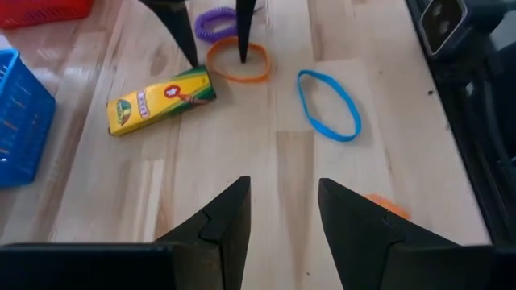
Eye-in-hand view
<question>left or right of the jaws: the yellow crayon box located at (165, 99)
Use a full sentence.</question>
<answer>In the photo, the yellow crayon box located at (165, 99) is found to the left of the gripper.</answer>
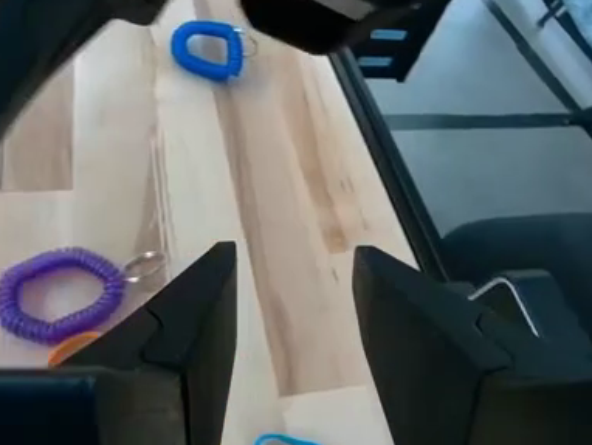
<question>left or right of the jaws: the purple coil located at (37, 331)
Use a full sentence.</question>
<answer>In the photo, the purple coil located at (37, 331) is found to the left of the gripper.</answer>
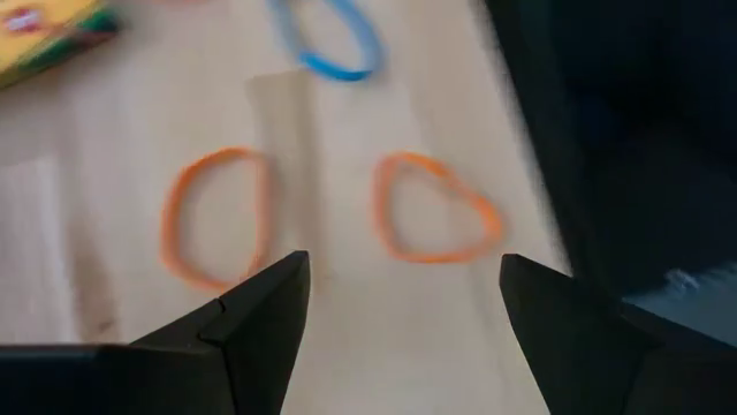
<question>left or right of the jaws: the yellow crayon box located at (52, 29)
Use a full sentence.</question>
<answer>In the photo, the yellow crayon box located at (52, 29) is found to the left of the gripper.</answer>
